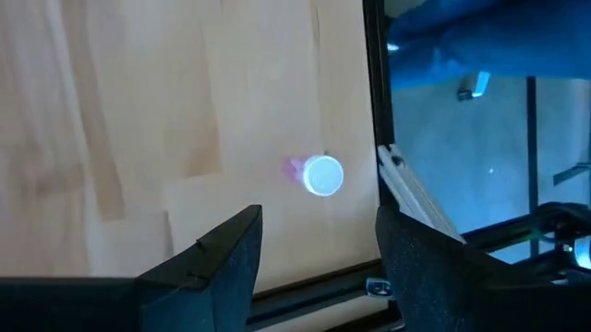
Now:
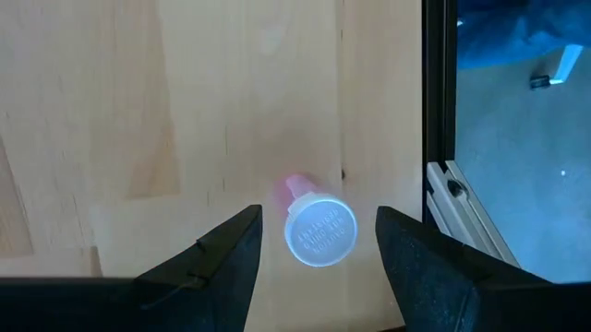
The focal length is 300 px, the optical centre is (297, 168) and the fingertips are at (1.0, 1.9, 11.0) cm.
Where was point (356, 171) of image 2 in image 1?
[334, 151]
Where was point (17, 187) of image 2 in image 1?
[117, 172]
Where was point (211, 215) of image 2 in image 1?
[244, 186]
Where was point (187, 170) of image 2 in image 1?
[227, 156]
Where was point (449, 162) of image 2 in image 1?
[391, 145]
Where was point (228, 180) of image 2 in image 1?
[254, 161]
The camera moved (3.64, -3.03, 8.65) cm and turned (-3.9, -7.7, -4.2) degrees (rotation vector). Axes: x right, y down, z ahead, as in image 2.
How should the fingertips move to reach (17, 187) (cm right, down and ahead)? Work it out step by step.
In image 1: (117, 172)
Lens distortion: small
Without the rotation = (117, 172) rotated by (3.9, 7.7, 4.2) degrees = (168, 141)
Disparity in x = 168 - 17 = 151 px
Pixels from centre = 168 - 297 = -129 px
Depth = (focal length * move right - pixels from centre * move ahead) / disparity = (300 * 3.64 - (-129) * 8.65) / 151 = (1092 - (-1115.85)) / 151 = 2207.85 / 151 = 14.6 cm
Right of the camera ~ -13.8 cm
Down from the camera ~ 0.9 cm
From the fingertips = (right, down, depth) - fingertips = (-13.8, 0.9, 14.6) - (1.0, 1.9, 11.0) = (-14.8, -1.0, 3.6) cm
If I closed now, would that point be between the fingertips? no
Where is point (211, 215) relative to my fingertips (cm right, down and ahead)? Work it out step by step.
In image 1: (244, 186)
Lens distortion: small
Without the rotation = (244, 186) rotated by (3.9, 7.7, 4.2) degrees = (284, 163)
Disparity in x = 284 - 211 = 73 px
Pixels from centre = 284 - 297 = -13 px
Depth = (focal length * move right - pixels from centre * move ahead) / disparity = (300 * 3.64 - (-13) * 8.65) / 73 = (1092 - (-112.45)) / 73 = 1204.45 / 73 = 16.5 cm
Right of the camera = (x - centre x) * depth / focal length = (211 - 297) * 16.5 / 300 = -4.7 cm
Down from the camera = (y - centre y) * depth / focal length = (215 - 168) * 16.5 / 300 = 2.6 cm
From the fingertips = (right, down, depth) - fingertips = (-4.7, 2.6, 16.5) - (1.0, 1.9, 11.0) = (-5.7, 0.7, 5.5) cm
If I closed now, would that point be between the fingertips? no
